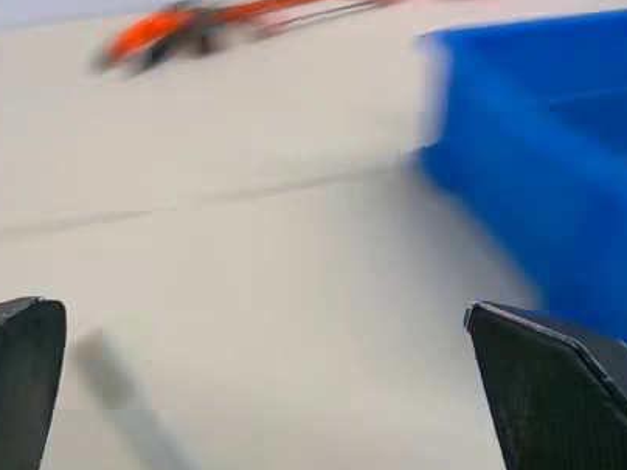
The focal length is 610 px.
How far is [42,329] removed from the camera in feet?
0.28

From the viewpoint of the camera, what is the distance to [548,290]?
27.6 cm

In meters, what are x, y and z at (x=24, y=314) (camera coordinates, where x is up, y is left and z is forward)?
(-0.011, 0.040, 0.079)

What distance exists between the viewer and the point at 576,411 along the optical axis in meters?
0.07

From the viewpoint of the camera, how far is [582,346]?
0.08 meters

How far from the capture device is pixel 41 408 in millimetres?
83

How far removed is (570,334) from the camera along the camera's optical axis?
7.9 centimetres

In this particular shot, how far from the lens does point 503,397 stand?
0.09m

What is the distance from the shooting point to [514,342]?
8.7cm

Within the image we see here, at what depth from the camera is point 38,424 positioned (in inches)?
3.23
